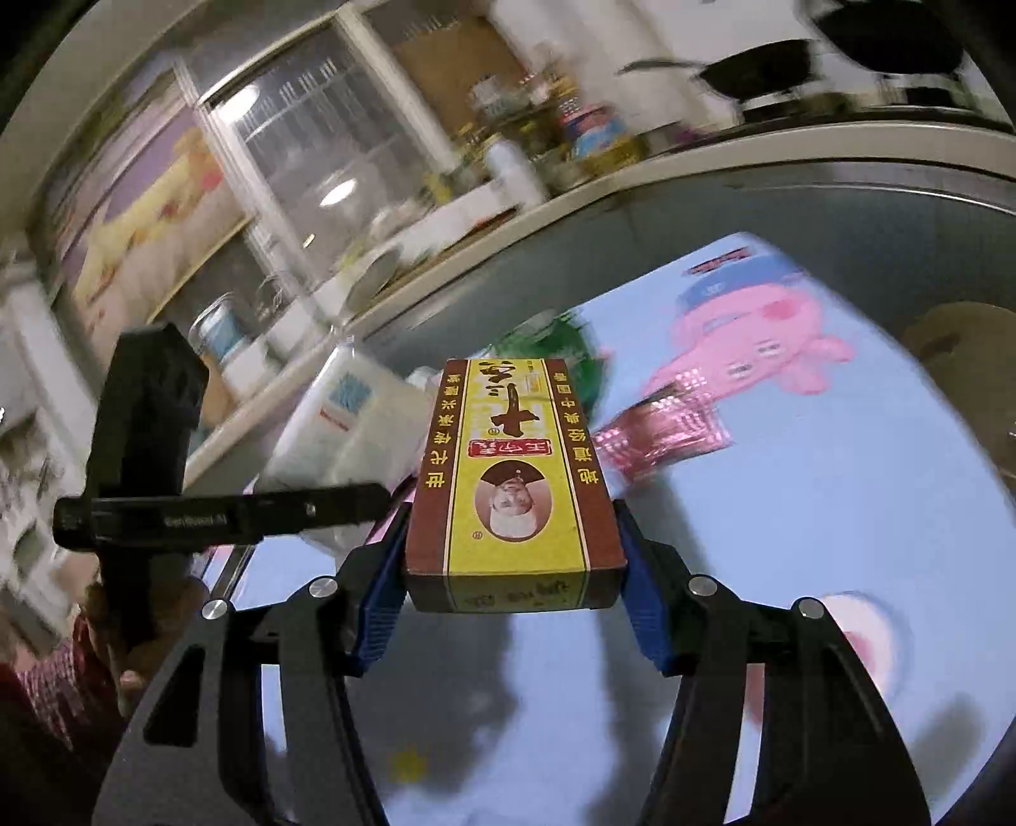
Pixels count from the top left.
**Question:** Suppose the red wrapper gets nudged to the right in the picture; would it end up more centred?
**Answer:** No

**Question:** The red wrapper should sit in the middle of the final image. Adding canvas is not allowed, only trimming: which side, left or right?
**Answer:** Left

